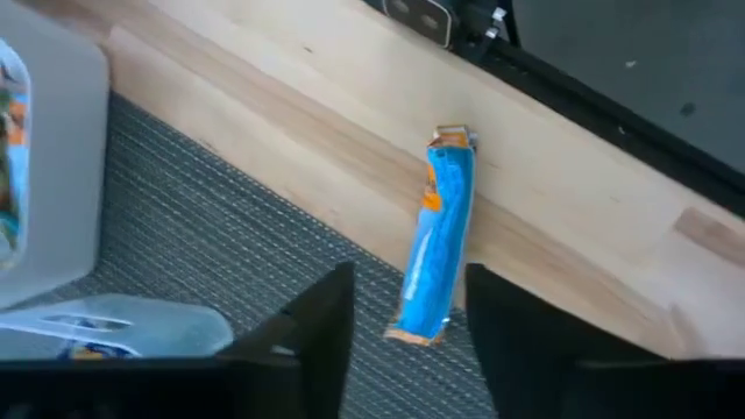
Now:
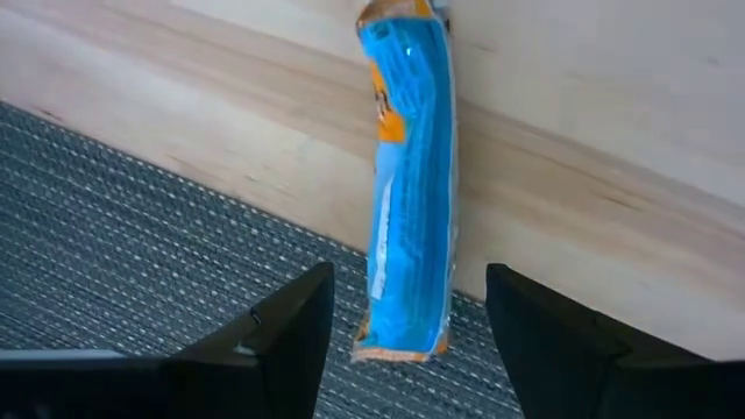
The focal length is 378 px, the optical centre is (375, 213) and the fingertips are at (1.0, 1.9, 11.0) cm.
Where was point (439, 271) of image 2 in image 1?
[448, 291]
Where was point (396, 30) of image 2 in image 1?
[447, 154]
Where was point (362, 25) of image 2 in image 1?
[430, 148]
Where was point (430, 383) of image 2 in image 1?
[426, 362]
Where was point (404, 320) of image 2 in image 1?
[422, 317]
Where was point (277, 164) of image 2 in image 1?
[353, 205]
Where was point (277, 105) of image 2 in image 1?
[360, 170]
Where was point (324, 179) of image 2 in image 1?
[382, 221]
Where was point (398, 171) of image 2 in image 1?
[434, 229]
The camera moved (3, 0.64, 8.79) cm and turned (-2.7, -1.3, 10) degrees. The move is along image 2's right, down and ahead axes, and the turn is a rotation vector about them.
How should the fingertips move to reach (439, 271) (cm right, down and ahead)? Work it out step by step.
Match in image 1: (448, 291)
Lens distortion: small
Without the rotation = (448, 291) rotated by (2.7, 1.3, -10) degrees = (467, 259)
Disparity in x = 467 − 439 = 28 px
Pixels from centre = 467 − 375 = 92 px
Depth = (focal length × move right − pixels from centre × move ahead) ÷ disparity = (378 × 3 − 92 × 8.79) ÷ 28 = (1134 − 808.68) ÷ 28 = 325.32 ÷ 28 = 11.6 cm
Right of the camera = (x − centre x) × depth ÷ focal length = (439 − 375) × 11.6 ÷ 378 = 2.0 cm
Down from the camera = (y − centre y) × depth ÷ focal length = (271 − 213) × 11.6 ÷ 378 = 1.8 cm
Offset = (right, down, depth) − fingertips = (2.0, 1.8, 11.6) − (1.0, 1.9, 11.0) = (1.0, -0.1, 0.6) cm
If I closed now, would that point be between the fingertips? maybe
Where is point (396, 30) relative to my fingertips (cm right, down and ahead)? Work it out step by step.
Match in image 1: (447, 154)
Lens distortion: small
Without the rotation = (447, 154) rotated by (2.7, 1.3, -10) degrees = (444, 123)
Disparity in y = 123 − 30 = 93 px
Pixels from centre = 123 − 213 = -90 px
Depth = (focal length × move down − pixels from centre × move ahead) ÷ disparity = (378 × 0.64 − (-90) × 8.79) ÷ 93 = (241.92 − (-791.1)) ÷ 93 = 1033.02 ÷ 93 = 11.1 cm
Right of the camera = (x − centre x) × depth ÷ focal length = (396 − 375) × 11.1 ÷ 378 = 0.6 cm
Down from the camera = (y − centre y) × depth ÷ focal length = (30 − 213) × 11.1 ÷ 378 = -5.4 cm
Offset = (right, down, depth) − fingertips = (0.6, -5.4, 11.1) − (1.0, 1.9, 11.0) = (-0.4, -7.3, 0.1) cm
If I closed now, would that point be between the fingertips? no
